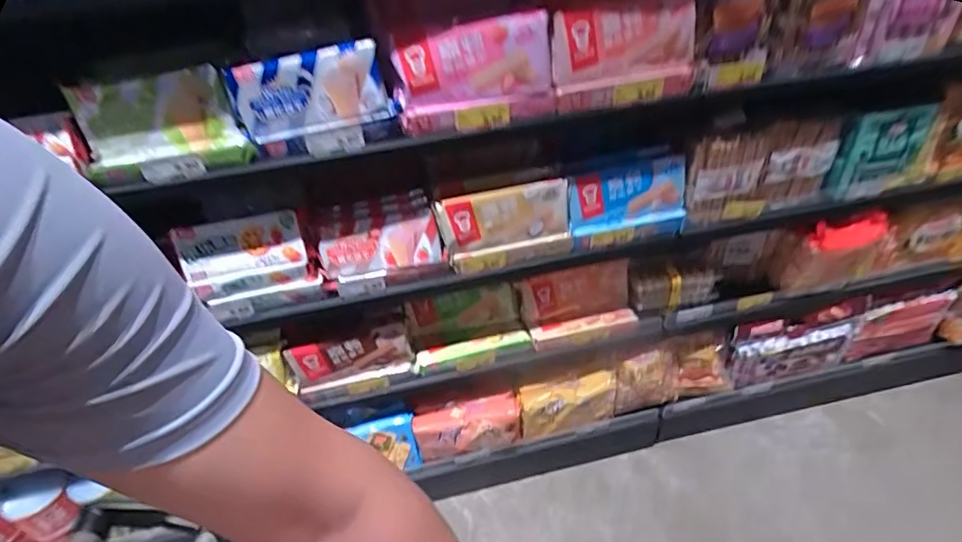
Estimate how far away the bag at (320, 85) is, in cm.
79.5
